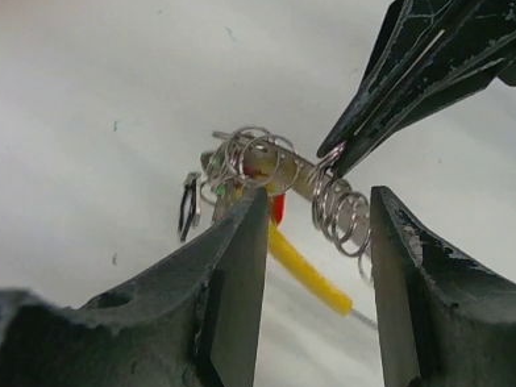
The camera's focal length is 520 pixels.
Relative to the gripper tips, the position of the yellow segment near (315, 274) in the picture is lower.
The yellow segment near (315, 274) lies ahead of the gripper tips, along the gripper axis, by 1.1in.
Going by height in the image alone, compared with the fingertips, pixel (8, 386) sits lower.
